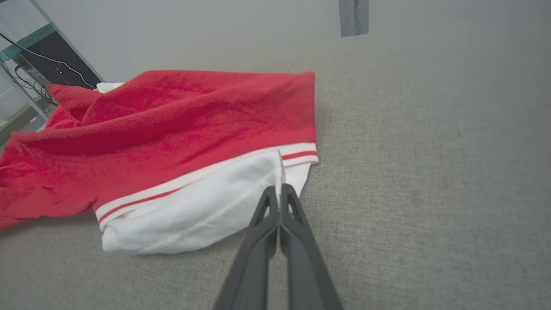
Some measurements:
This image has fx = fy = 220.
Prompt: What depth would a depth sensor at the camera report for the point at (x=173, y=189)? Give it in inches. Digits only.
Response: 6.1

Prompt: How far off is the point at (x=430, y=266) from whoever took this picture? Give it in inches. Digits only.
Response: 3.9

Prompt: So which is further, the point at (x=428, y=68) or the point at (x=138, y=188)?
Response: point at (x=428, y=68)

Prompt: Next: depth of the point at (x=25, y=180) minus depth of the point at (x=399, y=128). Give it in inches. Digits only.
Response: 1.5

